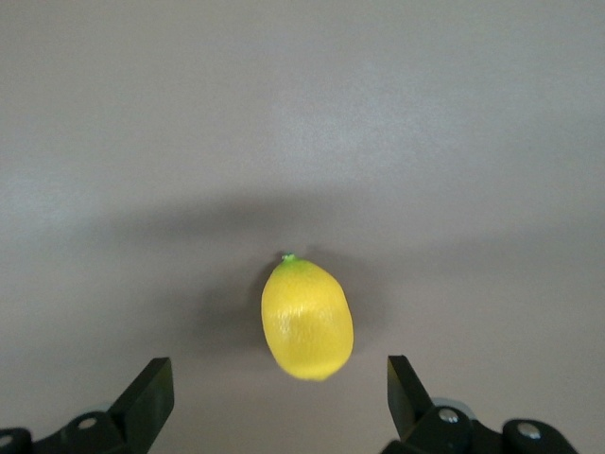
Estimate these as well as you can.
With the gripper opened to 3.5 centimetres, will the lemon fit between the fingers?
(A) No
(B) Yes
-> (A)
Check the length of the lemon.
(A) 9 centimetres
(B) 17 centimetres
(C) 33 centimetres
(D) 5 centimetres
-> (A)
